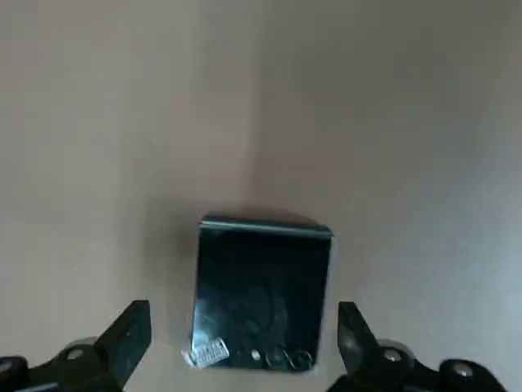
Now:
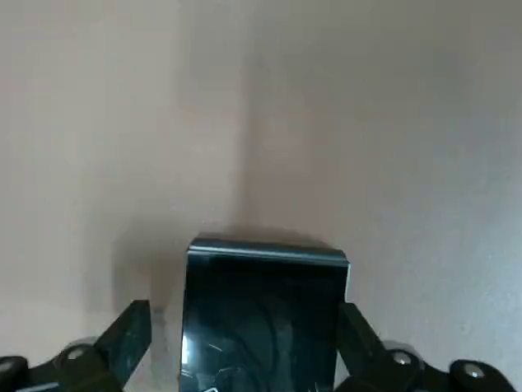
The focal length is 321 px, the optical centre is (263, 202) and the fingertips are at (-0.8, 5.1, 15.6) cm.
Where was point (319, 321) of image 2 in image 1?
[310, 285]
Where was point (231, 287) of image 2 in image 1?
[239, 255]
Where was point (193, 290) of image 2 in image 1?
[204, 260]
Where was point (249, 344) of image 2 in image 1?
[250, 309]
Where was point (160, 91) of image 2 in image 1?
[181, 88]
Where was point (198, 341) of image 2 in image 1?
[207, 305]
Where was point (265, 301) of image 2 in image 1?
[265, 270]
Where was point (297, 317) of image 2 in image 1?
[290, 284]
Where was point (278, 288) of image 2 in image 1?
[277, 256]
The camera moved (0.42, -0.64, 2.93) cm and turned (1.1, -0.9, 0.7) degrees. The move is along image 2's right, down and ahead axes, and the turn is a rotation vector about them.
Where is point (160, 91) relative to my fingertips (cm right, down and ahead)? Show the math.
Same point in image 1: (181, 88)
Lens distortion: small
Corrected for the turn = (181, 88) rotated by (-1.1, 0.9, -0.7) degrees = (186, 96)
Disparity in x = 186 - 160 = 26 px
Pixels from centre = 186 - 263 = -77 px
Depth = (focal length × move right - pixels from centre × move ahead) / disparity = (321 × 0.42 - (-77) × 2.93) / 26 = (134.82 - (-225.61)) / 26 = 360.43 / 26 = 13.9 cm
Right of the camera = (x - centre x) × depth / focal length = (160 - 263) × 13.9 / 321 = -4.5 cm
Down from the camera = (y - centre y) × depth / focal length = (91 - 202) × 13.9 / 321 = -4.8 cm
Offset = (right, down, depth) - fingertips = (-4.5, -4.8, 13.9) - (-0.8, 5.1, 15.6) = (-3.7, -9.9, -1.7) cm
Is that point where the fingertips would close? no
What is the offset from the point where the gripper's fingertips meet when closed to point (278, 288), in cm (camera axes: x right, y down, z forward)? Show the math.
Same point in image 1: (277, 256)
Lens distortion: small
Corrected for the turn = (277, 256) rotated by (-1.1, 0.9, -0.7) degrees = (283, 262)
Disparity in y = 262 - 288 = -26 px
Pixels from centre = 262 - 202 = 60 px
Depth = (focal length × move down - pixels from centre × move ahead) / disparity = (321 × (-0.64) - 60 × 2.93) / (-26) = (-205.44 - 175.8) / (-26) = -381.24 / (-26) = 14.7 cm
Right of the camera = (x - centre x) × depth / focal length = (278 - 263) × 14.7 / 321 = 0.7 cm
Down from the camera = (y - centre y) × depth / focal length = (288 - 202) × 14.7 / 321 = 3.9 cm
Offset = (right, down, depth) - fingertips = (0.7, 3.9, 14.7) - (-0.8, 5.1, 15.6) = (1.5, -1.2, -0.9) cm
Is that point where the fingertips would close? maybe
